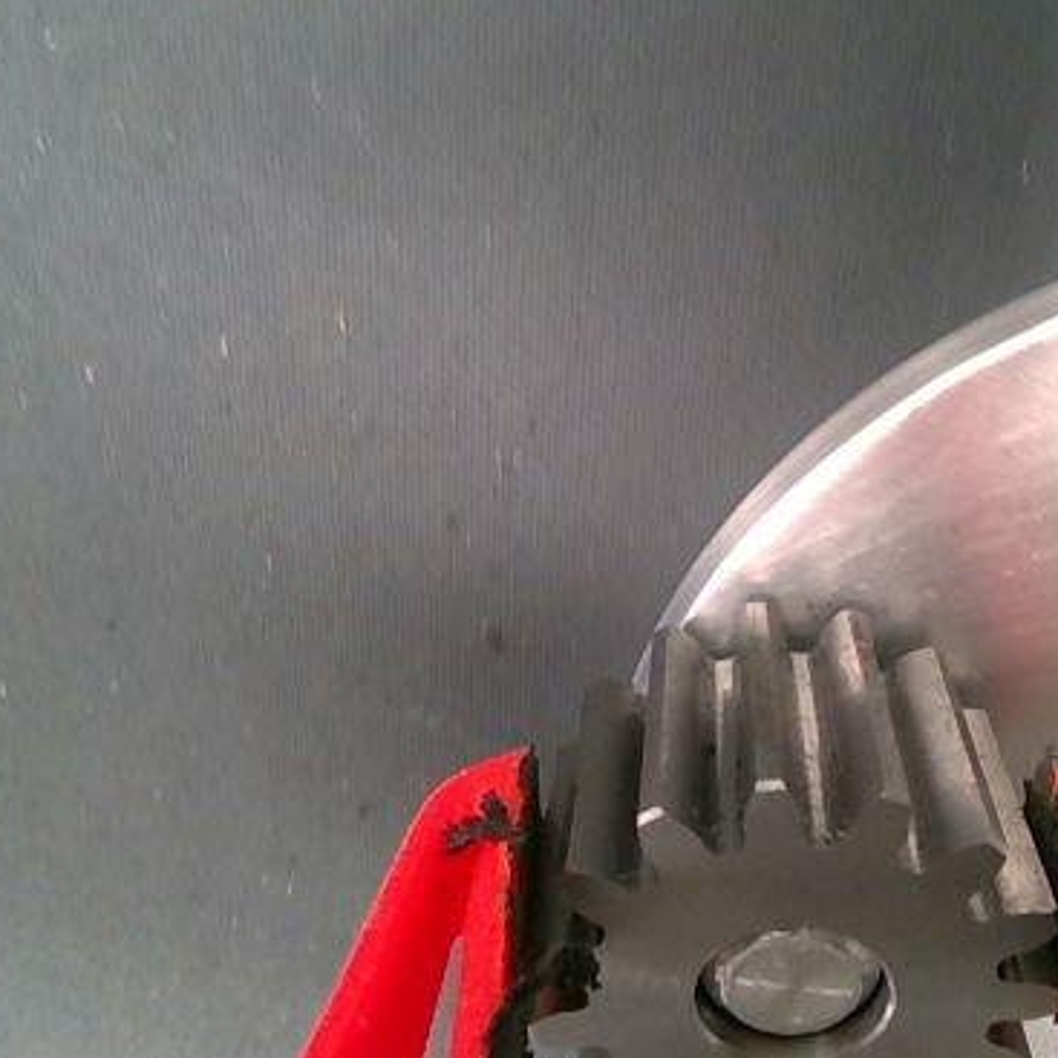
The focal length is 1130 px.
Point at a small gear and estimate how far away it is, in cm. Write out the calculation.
Pixel: (799, 877)
Edge pixels: (551, 873), (1049, 900)
Apparent span = √((1049 − 551)² + (900 − 873)²) = 499 px
Physical span ≈ 3.7 cm
Depth = focal length × physical span / apparent span = 1130 × 3.7 / 499 = 8.4 cm
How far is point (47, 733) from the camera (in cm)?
12.3
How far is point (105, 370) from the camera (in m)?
0.103
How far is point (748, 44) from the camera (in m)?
0.089
